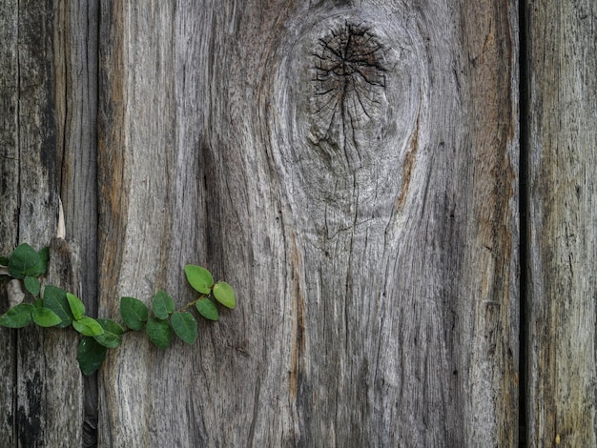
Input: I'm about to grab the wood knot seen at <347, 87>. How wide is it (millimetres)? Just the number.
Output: 42
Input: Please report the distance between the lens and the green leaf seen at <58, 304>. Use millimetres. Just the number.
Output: 465
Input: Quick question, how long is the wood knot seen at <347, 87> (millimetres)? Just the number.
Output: 83
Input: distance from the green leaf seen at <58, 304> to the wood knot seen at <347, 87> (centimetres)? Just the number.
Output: 21.1
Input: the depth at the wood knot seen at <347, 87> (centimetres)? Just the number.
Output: 47.0
